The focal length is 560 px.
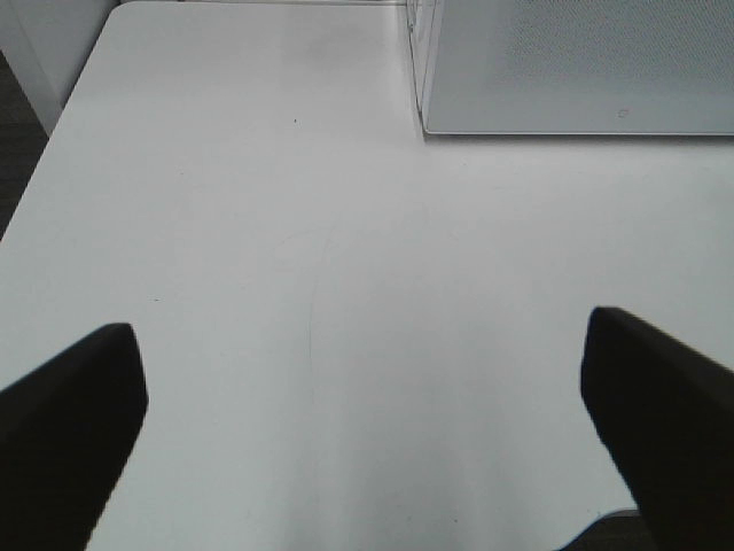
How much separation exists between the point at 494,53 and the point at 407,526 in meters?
0.35

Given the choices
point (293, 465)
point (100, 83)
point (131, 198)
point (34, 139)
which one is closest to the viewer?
point (293, 465)

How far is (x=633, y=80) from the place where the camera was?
19.26 inches

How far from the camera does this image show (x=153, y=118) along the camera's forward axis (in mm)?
556

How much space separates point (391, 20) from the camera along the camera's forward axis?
0.68m

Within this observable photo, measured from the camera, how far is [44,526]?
0.09 m

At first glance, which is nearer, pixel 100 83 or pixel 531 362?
pixel 531 362

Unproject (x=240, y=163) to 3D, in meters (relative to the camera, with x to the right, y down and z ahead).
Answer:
(-0.114, -0.079, 0.519)

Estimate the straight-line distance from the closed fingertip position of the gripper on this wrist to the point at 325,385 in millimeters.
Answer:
273

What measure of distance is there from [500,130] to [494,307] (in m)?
0.19

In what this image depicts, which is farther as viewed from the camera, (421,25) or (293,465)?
(421,25)

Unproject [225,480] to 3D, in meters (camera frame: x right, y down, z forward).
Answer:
(-0.085, 0.140, 0.347)

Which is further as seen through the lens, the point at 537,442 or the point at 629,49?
the point at 629,49

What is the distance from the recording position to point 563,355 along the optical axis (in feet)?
1.33

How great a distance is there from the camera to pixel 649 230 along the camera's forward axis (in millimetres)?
479

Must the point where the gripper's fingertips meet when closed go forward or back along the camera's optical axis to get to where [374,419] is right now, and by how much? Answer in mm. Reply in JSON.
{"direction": "forward", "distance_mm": 251}

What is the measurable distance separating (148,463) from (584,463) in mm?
271

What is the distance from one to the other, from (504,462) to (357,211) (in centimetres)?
22.9

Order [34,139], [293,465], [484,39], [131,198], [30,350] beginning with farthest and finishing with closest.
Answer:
[34,139] → [131,198] → [484,39] → [30,350] → [293,465]

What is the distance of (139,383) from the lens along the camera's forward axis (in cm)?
12.1

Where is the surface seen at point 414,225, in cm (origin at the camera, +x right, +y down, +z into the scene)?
(4.2, -2.1, 47.7)

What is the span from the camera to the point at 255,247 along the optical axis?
1.506 feet

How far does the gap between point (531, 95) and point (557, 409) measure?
0.27 m

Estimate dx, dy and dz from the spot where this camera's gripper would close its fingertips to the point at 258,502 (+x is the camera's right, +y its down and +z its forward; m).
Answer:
(-0.063, 0.118, 0.219)

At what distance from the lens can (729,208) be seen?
49.5 centimetres

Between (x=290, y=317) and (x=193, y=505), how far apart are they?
13.8 centimetres

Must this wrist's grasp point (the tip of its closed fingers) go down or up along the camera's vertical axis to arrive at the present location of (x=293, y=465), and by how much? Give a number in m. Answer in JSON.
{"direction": "down", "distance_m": 0.102}
